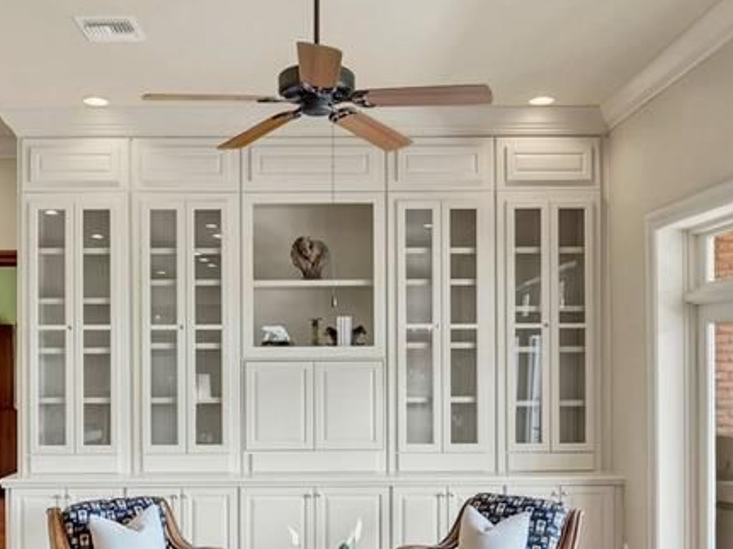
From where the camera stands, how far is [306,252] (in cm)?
506

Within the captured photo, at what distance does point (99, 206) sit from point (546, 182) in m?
2.85

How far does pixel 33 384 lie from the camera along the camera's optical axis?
4872 mm

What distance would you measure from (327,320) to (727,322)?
2351 mm

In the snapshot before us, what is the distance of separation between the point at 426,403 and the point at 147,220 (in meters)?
2.13

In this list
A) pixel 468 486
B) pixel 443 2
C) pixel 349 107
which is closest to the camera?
pixel 349 107

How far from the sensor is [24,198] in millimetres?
4974

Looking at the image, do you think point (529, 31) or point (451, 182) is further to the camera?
point (451, 182)

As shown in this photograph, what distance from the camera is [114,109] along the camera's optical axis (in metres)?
4.92

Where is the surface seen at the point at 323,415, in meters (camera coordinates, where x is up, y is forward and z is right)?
(-0.90, 4.95, -0.28)

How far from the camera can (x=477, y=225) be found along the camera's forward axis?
5158 mm

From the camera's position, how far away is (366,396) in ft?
16.4

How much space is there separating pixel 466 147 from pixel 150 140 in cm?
200

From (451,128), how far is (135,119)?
6.47 ft

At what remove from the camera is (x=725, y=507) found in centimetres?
413

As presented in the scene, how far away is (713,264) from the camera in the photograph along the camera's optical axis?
4.34 metres

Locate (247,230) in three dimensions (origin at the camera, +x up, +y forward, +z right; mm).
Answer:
(265, 5041, -766)

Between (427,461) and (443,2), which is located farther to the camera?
(427,461)

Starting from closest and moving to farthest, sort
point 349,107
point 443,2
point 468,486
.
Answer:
1. point 349,107
2. point 443,2
3. point 468,486

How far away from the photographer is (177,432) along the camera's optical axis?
16.1 feet

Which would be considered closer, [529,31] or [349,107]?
[349,107]

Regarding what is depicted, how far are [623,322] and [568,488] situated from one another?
3.53 ft

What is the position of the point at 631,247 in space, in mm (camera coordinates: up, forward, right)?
(140, 4838, 1549)
